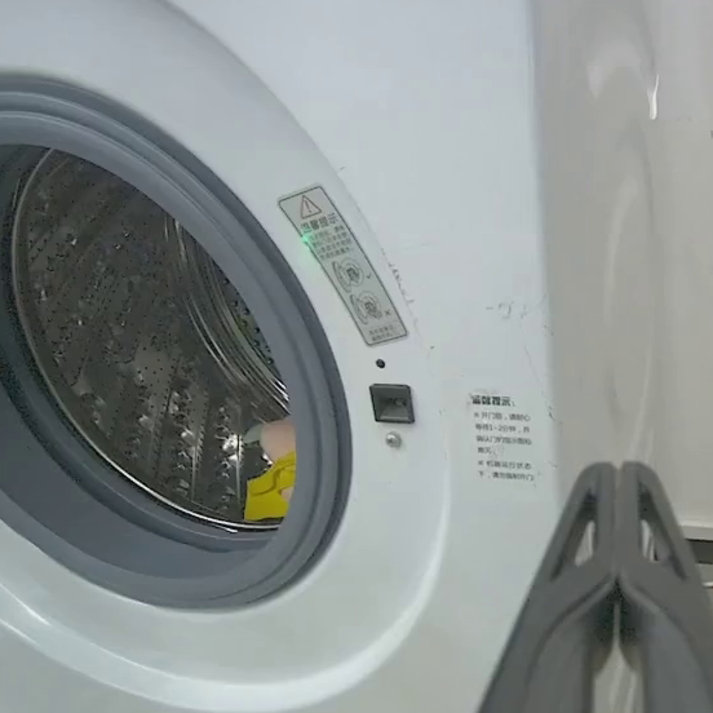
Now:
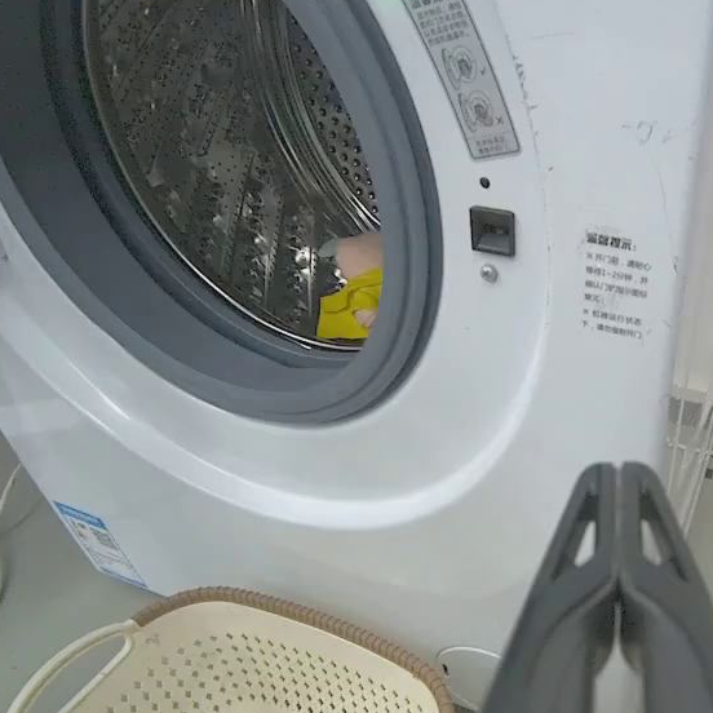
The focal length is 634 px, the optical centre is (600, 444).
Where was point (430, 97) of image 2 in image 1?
[326, 300]
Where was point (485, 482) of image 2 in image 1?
[410, 638]
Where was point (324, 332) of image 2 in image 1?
[252, 514]
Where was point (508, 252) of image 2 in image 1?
[408, 420]
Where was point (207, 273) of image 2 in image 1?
[132, 471]
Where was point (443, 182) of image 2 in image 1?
[344, 367]
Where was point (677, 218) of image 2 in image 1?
[545, 375]
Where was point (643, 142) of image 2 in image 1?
[506, 318]
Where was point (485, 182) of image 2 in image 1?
[380, 363]
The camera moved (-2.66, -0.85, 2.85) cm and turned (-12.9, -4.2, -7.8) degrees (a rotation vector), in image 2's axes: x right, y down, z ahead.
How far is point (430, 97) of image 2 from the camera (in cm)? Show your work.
In image 1: (326, 300)
Lens distortion: small
With the camera's turn undone = (326, 300) rotated by (12.9, 4.2, 7.8) degrees = (392, 110)
Parallax in x = 392 - 430 = -38 px
Pixels from centre = 392 - 600 = -208 px
Depth = (focal length * move right - pixels from centre * move ahead) / parallax = (634 * (-2.66) - (-208) * 2.85) / (-38) = (-1686.44 - (-592.8)) / (-38) = -1093.64 / (-38) = 28.8 cm
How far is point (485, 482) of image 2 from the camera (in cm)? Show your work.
In image 1: (410, 638)
Lens distortion: small
With the camera's turn undone = (410, 638) rotated by (12.9, 4.2, 7.8) degrees = (452, 465)
Parallax in x = 452 - 485 = -33 px
Pixels from centre = 452 - 600 = -148 px
Depth = (focal length * move right - pixels from centre * move ahead) / parallax = (634 * (-2.66) - (-148) * 2.85) / (-33) = (-1686.44 - (-421.8)) / (-33) = -1264.64 / (-33) = 38.3 cm
